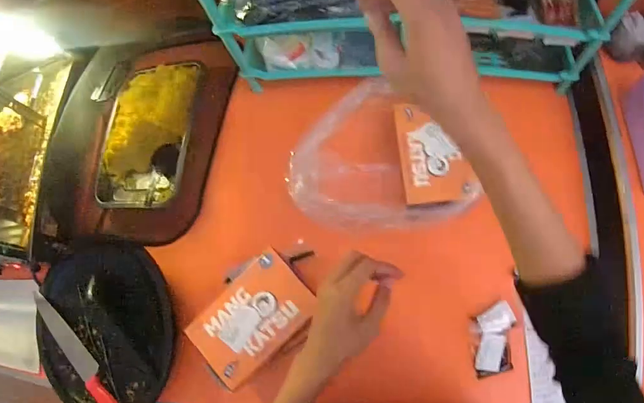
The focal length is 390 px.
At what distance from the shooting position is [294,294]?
49.2 centimetres

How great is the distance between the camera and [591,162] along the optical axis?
3.434 ft

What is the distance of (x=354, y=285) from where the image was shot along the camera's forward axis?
40.1 centimetres

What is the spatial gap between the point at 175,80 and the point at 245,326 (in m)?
0.501

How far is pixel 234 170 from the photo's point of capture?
705 mm

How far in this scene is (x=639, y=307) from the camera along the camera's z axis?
17.38 inches

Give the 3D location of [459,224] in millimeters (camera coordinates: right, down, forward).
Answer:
(215, 32, 587)

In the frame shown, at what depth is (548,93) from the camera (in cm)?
64.2

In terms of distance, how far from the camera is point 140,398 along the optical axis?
1.793ft

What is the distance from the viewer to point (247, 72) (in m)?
0.664

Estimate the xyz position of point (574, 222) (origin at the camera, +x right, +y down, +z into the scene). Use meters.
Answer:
(0.446, 0.023, 0.589)

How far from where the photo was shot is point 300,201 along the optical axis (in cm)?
61.0

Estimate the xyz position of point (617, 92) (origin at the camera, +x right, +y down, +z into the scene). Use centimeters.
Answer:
(50.4, -21.8, 52.6)
